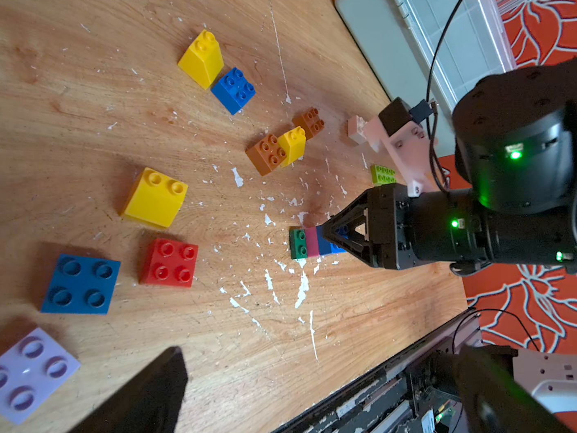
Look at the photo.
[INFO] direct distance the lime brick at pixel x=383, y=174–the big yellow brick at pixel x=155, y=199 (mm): 373
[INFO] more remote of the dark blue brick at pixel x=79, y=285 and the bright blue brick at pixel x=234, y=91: bright blue brick
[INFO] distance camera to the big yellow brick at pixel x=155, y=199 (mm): 214
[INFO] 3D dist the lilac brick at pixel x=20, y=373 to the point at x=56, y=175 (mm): 111
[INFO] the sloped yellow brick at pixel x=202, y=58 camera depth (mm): 256
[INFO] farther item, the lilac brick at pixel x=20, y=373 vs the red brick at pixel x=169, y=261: red brick
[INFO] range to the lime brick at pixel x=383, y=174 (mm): 469
